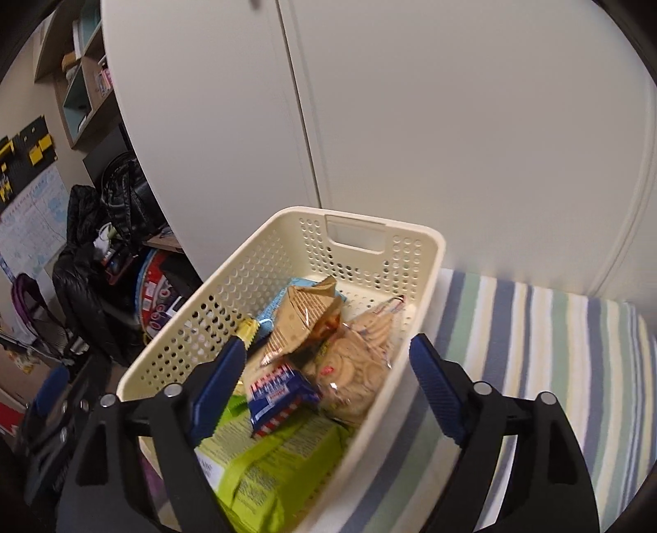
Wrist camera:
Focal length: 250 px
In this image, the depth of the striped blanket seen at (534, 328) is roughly 0.222 meters.
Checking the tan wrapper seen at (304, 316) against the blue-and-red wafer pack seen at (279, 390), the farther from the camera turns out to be the tan wrapper.
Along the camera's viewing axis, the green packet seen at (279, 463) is 0.117 meters out.
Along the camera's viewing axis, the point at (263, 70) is 0.216 meters out.
